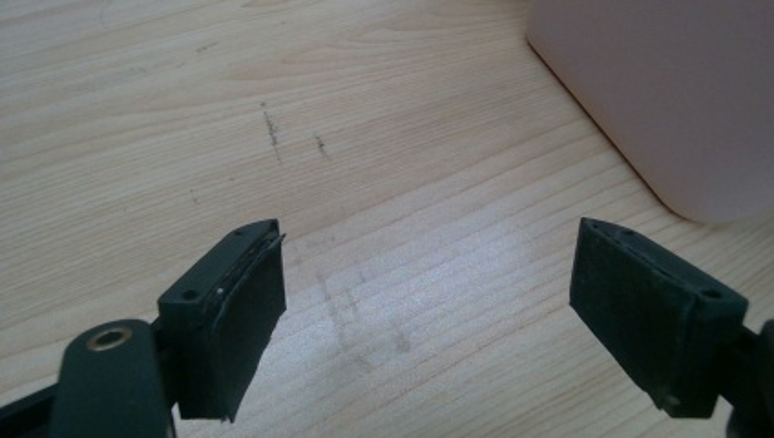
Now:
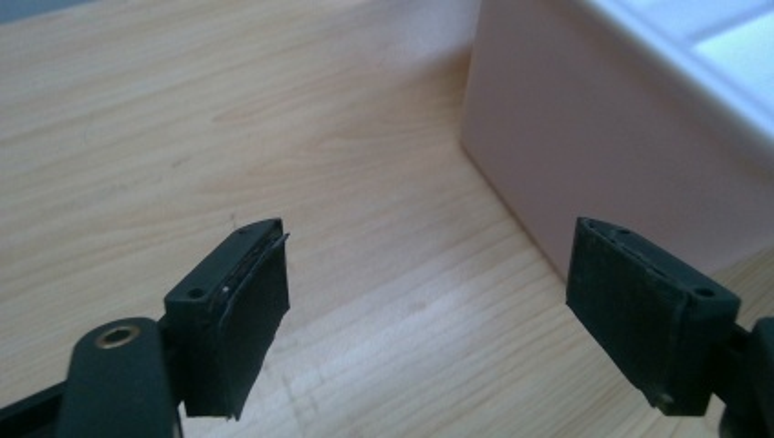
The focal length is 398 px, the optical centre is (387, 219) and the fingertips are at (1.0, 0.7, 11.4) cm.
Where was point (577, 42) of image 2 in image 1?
out of view
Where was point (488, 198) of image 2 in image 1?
[558, 96]
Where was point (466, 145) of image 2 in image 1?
[533, 40]
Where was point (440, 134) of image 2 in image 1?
[503, 28]
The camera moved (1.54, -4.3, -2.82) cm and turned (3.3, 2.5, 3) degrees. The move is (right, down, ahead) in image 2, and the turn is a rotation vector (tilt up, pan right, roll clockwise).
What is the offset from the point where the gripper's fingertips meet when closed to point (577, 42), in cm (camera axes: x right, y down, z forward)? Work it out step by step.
In image 1: out of view, so can't triangulate
Depth ≈ 13.7 cm
Right of the camera = (x - centre x) × depth / focal length = (577 - 387) × 13.7 / 398 = 6.5 cm
Down from the camera = (y - centre y) × depth / focal length = (42 - 219) × 13.7 / 398 = -6.1 cm
From the fingertips = (right, down, depth) - fingertips = (6.5, -6.1, 13.7) - (1.0, 0.7, 11.4) = (5.5, -6.8, 2.3) cm
Between the fingers? no
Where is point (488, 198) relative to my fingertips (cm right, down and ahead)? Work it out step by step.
In image 1: (558, 96)
Lens distortion: small
With the camera's turn undone = (558, 96) rotated by (-3.3, -2.5, -3) degrees = (529, 115)
Parallax in y = 115 - 198 = -83 px
Pixels from centre = 115 - 219 = -104 px
Depth = (focal length × move down - pixels from centre × move ahead) / parallax = (398 × (-4.3) - (-104) × (-2.82)) / (-83) = (-1711.4 - 293.28) / (-83) = -2004.68 / (-83) = 24.2 cm
Right of the camera = (x - centre x) × depth / focal length = (488 - 387) × 24.2 / 398 = 6.1 cm
Down from the camera = (y - centre y) × depth / focal length = (198 - 219) × 24.2 / 398 = -1.3 cm
From the fingertips = (right, down, depth) - fingertips = (6.1, -1.3, 24.2) - (1.0, 0.7, 11.4) = (5.1, -2.0, 12.8) cm
Between the fingers? no
